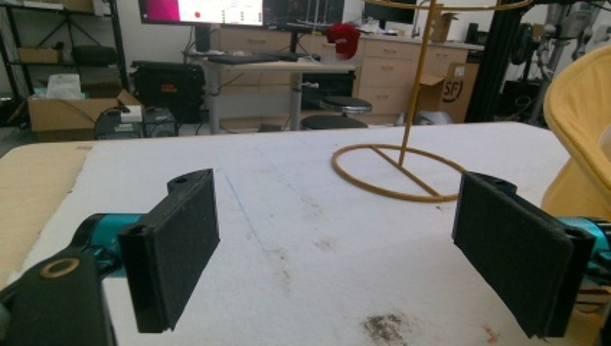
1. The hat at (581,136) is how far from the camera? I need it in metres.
0.12 meters.
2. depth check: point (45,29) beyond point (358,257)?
Yes.
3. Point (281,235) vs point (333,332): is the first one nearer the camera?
No.
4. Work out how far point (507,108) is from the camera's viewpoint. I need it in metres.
3.16 meters.
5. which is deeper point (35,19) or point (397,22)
Point (397,22).
